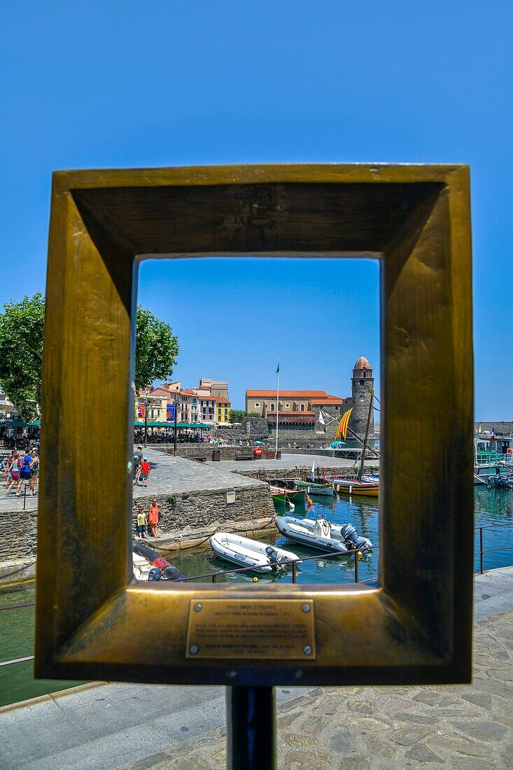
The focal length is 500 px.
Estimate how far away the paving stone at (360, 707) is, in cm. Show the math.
Edges: (347, 708), (374, 708)
Real size ≈ 21.3 cm
Size in pixels = 374 - 347 = 27 px
Distance = focal length × real size / size in pixels = 500 × 21.3 / 27 = 394.4 cm
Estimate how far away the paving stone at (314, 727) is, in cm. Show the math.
Edges: (302, 724), (328, 724)
Real size ≈ 19.5 cm
Size in pixels = 328 - 302 = 26 px
Distance = focal length × real size / size in pixels = 500 × 19.5 / 26 = 375.0 cm
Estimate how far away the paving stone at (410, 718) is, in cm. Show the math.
Edges: (391, 715), (438, 720)
Real size ≈ 36.7 cm
Size in pixels = √((438 - 391)² + (720 - 715)²) = 47 px
Distance = focal length × real size / size in pixels = 500 × 36.7 / 47 = 390.4 cm
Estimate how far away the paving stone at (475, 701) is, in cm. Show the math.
Edges: (463, 696), (491, 703)
Real size ≈ 24.1 cm
Size in pixels = √((491 - 463)² + (703 - 696)²) = 29 px
Distance = focal length × real size / size in pixels = 500 × 24.1 / 29 = 415.5 cm
